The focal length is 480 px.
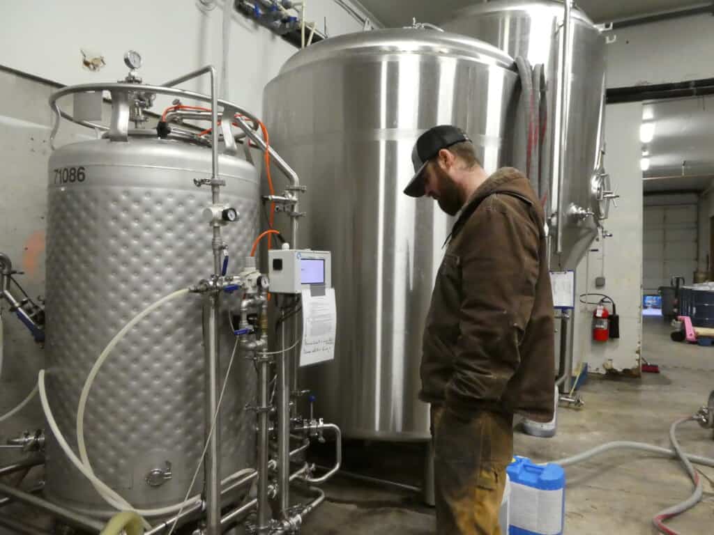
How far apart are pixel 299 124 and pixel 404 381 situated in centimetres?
109

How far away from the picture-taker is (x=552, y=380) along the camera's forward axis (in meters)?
1.23

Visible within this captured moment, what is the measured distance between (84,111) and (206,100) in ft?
1.10

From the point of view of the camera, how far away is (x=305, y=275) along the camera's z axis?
1.44 metres

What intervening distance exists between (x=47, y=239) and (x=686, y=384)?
4.83 meters

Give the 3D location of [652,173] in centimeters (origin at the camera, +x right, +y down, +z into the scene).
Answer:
(590, -189, 965)

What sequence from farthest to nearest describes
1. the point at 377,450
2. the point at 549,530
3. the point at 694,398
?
1. the point at 694,398
2. the point at 377,450
3. the point at 549,530

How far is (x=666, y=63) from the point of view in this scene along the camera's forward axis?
14.0 ft

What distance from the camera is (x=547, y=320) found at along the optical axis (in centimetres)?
123

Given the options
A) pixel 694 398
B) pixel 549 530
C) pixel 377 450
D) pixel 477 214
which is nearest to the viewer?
pixel 477 214

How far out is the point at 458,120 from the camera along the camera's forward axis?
1816 mm

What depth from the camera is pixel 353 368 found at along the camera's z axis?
1.83 metres

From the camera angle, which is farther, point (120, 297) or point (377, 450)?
point (377, 450)

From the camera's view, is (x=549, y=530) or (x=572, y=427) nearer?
(x=549, y=530)

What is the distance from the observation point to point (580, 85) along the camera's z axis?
2.67 metres

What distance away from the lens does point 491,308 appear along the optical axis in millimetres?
1106

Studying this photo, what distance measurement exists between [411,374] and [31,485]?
1.33 metres

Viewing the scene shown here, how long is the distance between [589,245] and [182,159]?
9.42 feet

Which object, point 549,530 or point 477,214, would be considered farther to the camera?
point 549,530

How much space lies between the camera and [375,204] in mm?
1798

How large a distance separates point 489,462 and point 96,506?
991 mm

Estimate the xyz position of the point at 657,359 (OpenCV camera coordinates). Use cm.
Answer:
(342, 104, 549)

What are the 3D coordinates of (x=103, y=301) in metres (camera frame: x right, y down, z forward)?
(-0.62, 0.08, 1.19)
